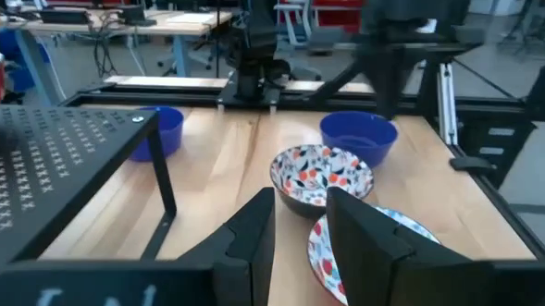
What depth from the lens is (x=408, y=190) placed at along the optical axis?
0.417 m

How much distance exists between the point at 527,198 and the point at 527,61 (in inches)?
111.27

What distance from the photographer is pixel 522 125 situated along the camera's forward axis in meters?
0.605

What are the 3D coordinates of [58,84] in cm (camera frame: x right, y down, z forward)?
(-192.9, -61.8, 269.3)

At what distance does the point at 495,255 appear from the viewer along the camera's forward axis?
0.322 meters

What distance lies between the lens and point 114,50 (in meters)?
3.491

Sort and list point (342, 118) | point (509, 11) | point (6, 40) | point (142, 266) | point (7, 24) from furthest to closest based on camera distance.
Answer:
point (509, 11), point (6, 40), point (7, 24), point (342, 118), point (142, 266)

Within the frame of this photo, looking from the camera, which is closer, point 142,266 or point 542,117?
point 142,266

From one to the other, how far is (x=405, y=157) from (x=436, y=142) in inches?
3.46

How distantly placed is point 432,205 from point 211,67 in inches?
126.93

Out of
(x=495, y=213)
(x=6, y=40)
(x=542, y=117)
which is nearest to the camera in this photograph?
(x=495, y=213)

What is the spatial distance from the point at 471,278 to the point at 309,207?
0.924 feet

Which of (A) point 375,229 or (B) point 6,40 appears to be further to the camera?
(B) point 6,40

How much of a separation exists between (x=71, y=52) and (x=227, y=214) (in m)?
4.260

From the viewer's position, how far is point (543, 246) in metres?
0.329

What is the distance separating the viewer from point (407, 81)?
12.86 inches

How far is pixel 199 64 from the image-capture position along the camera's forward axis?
3419 millimetres

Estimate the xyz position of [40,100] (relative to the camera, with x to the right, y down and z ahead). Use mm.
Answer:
(-2184, -496, 2807)

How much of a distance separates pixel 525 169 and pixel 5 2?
4560mm

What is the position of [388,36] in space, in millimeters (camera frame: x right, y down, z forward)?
(119, -120, 305)

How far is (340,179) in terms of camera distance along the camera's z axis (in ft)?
1.301

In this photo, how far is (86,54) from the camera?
357.7 cm

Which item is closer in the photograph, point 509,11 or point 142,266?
point 142,266
